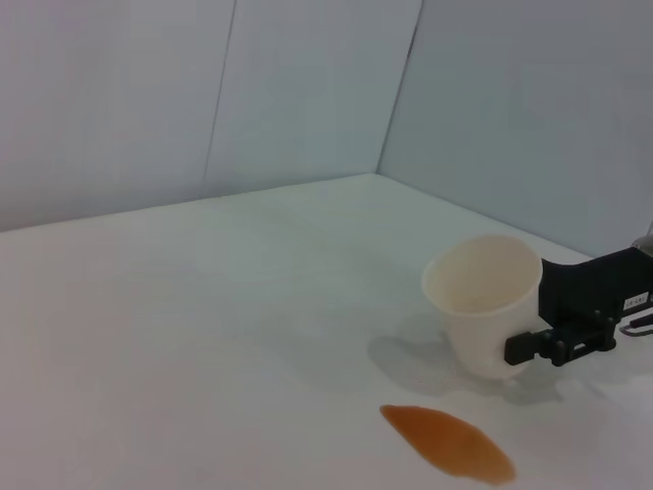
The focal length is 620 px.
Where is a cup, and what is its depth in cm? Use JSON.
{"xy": [482, 285], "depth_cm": 43.9}
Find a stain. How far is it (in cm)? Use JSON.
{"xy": [450, 443], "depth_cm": 36.7}
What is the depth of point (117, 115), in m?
0.523
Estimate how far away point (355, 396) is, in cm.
38.4
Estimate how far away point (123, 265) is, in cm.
45.6
